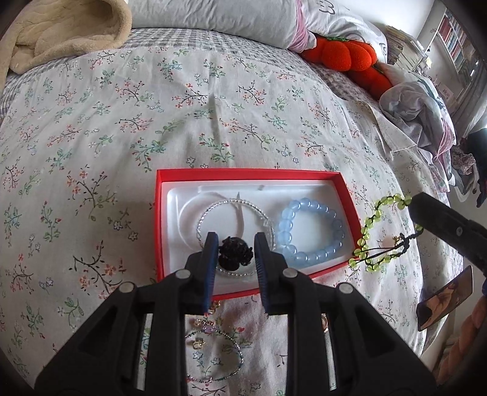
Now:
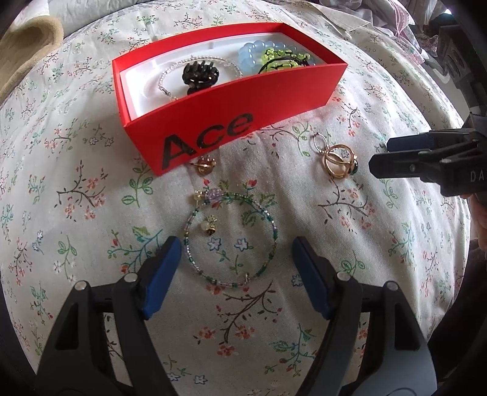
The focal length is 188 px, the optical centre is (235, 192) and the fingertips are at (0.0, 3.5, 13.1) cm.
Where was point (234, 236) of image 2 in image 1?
[212, 355]
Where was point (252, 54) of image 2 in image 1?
[292, 222]
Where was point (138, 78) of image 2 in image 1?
[179, 201]
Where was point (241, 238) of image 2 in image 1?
[217, 357]
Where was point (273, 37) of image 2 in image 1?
[322, 188]
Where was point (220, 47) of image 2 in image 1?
[268, 191]
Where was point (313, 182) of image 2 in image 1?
[284, 339]
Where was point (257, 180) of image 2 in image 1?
[244, 328]
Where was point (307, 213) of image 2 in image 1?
[269, 358]
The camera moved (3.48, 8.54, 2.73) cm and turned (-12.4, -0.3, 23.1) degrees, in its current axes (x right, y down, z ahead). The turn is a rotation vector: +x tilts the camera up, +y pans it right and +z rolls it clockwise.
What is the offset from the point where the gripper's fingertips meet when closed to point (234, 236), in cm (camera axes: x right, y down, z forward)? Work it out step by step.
In image 1: (212, 355)
Lens distortion: too large to triangulate
Depth by eye ≈ 11.9 cm
Right of the camera = (x − centre x) × depth ÷ focal length = (234 − 235) × 11.9 ÷ 188 = -0.1 cm
Down from the camera = (y − centre y) × depth ÷ focal length = (236 − 192) × 11.9 ÷ 188 = 2.8 cm
From the fingertips = (right, down, depth) − fingertips = (-0.1, 2.8, 11.9) − (0.0, 3.5, 13.1) = (-0.1, -0.7, -1.2) cm
Between the fingers? yes
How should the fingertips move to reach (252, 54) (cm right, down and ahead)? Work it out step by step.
In image 1: (292, 222)
Lens distortion: too large to triangulate
Depth by eye ≈ 12.5 cm
Right of the camera ≈ 1.4 cm
Down from the camera ≈ -11.4 cm
From the fingertips = (right, down, depth) − fingertips = (1.4, -11.4, 12.5) − (0.0, 3.5, 13.1) = (1.4, -14.9, -0.6) cm
Between the fingers? no
